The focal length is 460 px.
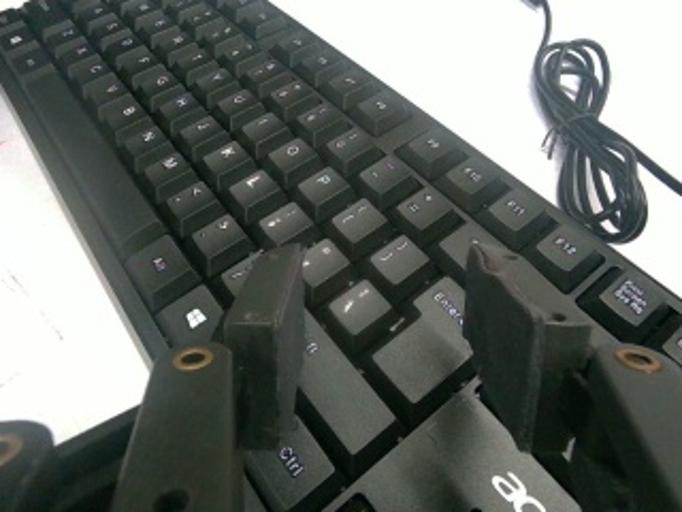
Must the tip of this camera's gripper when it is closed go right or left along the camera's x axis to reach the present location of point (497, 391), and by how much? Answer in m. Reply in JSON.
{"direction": "right", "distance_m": 0.019}

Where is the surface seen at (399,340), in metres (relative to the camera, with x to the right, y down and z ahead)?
(0.016, 0.022, 0.124)

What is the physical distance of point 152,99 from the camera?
0.188m

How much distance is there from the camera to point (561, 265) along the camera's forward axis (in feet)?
0.438

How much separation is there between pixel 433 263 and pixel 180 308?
0.247ft

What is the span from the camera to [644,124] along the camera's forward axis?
0.662 ft

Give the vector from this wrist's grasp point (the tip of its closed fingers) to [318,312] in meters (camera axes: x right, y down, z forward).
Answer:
(-0.016, 0.010, 0.021)

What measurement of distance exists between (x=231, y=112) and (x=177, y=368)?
0.439 ft

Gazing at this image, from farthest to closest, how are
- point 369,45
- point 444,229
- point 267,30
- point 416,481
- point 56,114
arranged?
point 369,45
point 267,30
point 56,114
point 444,229
point 416,481

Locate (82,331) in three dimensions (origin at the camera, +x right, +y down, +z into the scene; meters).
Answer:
(-0.085, 0.025, 0.152)

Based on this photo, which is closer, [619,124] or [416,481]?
[416,481]

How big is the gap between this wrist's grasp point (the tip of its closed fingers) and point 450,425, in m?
0.040

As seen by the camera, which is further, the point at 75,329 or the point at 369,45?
the point at 369,45

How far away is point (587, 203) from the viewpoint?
0.557 ft

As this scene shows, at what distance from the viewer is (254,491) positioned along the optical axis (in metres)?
0.109

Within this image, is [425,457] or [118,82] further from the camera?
[118,82]

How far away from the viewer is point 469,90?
8.56 inches

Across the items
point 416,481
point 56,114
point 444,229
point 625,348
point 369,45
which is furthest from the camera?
point 369,45

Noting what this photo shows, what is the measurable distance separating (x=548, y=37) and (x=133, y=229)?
22.0cm

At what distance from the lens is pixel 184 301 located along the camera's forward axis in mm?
135

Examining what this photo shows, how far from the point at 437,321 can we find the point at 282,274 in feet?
0.178

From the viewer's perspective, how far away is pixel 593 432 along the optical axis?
0.065 metres

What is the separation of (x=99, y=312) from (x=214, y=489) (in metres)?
0.126

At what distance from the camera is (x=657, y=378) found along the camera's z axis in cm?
6.2

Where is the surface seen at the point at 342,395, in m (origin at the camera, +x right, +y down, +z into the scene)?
(0.000, 0.035, 0.117)

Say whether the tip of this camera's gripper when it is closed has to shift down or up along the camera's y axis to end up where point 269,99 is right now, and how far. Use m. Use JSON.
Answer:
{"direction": "up", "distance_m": 0.069}

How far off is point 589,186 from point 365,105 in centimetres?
9.2
